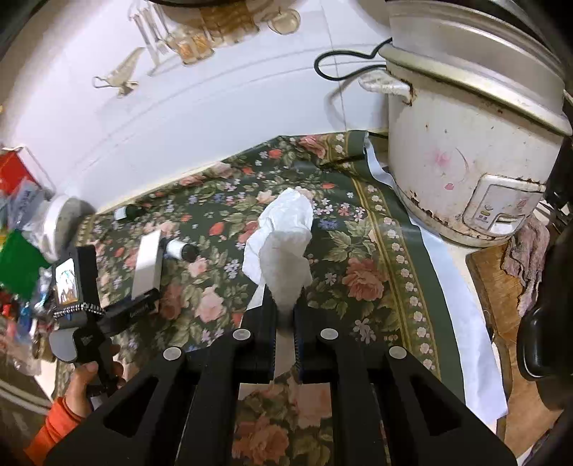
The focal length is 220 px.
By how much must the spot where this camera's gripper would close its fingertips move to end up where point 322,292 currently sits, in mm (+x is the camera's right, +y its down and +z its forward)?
(47, 27, 112)

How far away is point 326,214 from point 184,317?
0.243 m

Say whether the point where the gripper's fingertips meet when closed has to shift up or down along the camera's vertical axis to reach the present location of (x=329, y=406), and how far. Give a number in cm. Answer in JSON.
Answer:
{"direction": "down", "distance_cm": 13.0}

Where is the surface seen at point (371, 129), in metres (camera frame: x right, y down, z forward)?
(0.165, -0.193, 0.340)

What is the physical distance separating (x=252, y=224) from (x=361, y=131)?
0.211m

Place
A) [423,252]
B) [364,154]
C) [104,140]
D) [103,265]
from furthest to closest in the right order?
[103,265], [104,140], [364,154], [423,252]

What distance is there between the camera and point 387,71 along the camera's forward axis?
162 mm

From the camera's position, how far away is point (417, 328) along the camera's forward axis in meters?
0.185

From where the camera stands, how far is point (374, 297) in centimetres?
22.0

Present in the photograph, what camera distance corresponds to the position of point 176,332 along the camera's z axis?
0.832ft

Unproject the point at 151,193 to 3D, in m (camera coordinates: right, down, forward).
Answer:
(-0.284, -0.097, 0.422)

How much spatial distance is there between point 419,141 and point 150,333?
414mm

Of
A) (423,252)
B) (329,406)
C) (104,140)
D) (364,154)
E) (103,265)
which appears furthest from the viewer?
(103,265)

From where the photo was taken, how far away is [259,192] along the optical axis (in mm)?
370

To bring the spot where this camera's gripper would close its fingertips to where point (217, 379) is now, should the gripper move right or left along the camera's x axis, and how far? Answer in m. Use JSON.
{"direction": "left", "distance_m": 0.020}

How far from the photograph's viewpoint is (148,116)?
30.1 centimetres

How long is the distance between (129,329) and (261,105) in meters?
0.424

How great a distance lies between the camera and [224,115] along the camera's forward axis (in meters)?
0.323

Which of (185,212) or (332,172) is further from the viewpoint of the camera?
(185,212)

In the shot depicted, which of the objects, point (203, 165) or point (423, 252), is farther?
point (203, 165)

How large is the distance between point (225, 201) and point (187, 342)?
244mm

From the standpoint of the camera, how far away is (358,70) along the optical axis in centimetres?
25.4

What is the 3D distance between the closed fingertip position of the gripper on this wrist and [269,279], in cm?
2.4

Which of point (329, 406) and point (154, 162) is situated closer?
point (329, 406)

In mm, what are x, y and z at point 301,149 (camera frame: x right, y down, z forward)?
(35, -146, 350)

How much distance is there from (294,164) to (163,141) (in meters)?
0.254

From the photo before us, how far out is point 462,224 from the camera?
0.579ft
